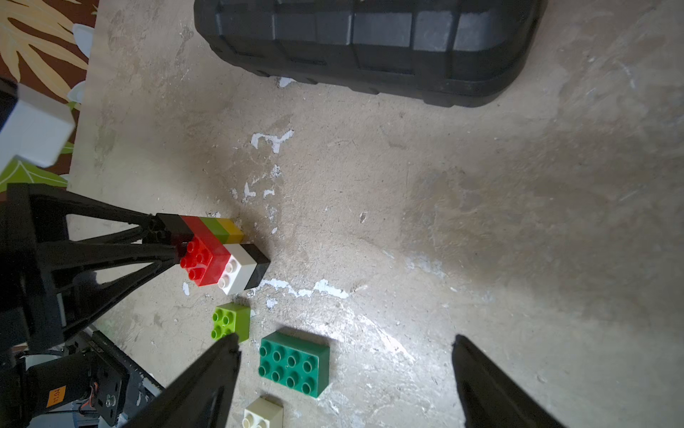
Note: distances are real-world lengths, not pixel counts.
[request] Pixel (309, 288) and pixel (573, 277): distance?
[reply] 194 millimeters.
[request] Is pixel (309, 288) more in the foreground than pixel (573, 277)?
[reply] Nope.
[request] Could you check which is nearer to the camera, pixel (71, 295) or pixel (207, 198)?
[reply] Pixel (71, 295).
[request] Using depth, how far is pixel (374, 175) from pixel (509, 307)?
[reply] 132 millimeters.
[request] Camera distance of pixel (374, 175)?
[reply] 210 millimeters.
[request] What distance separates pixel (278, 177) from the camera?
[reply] 257 millimeters.
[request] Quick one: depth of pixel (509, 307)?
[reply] 161 millimeters.
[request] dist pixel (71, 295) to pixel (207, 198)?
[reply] 163 millimeters.
